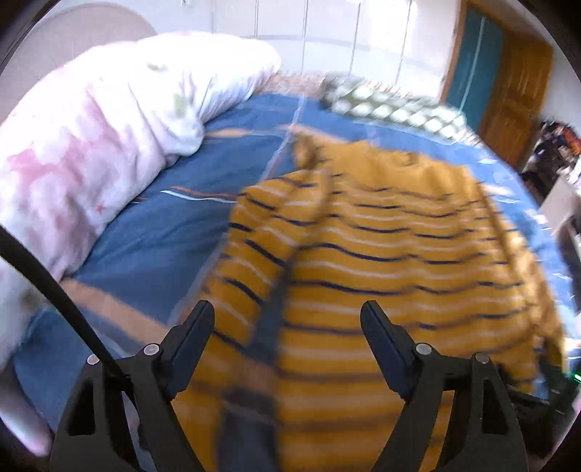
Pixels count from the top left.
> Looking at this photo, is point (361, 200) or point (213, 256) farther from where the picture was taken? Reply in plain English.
Between point (361, 200) and point (213, 256), the greater distance from the camera belongs to point (361, 200).
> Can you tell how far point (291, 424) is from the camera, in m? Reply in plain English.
The camera's distance to point (291, 424) comes out to 0.131 metres.
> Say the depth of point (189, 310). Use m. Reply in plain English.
Point (189, 310) has a depth from the camera of 0.187 metres.
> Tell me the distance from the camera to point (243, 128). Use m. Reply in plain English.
Looking through the camera, point (243, 128) is about 0.406 metres away.
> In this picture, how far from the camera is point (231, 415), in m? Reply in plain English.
The distance from the camera to point (231, 415) is 0.132 metres.
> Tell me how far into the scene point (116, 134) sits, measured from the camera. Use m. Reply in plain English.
Along the camera's viewing axis, point (116, 134) is 0.172 metres out.
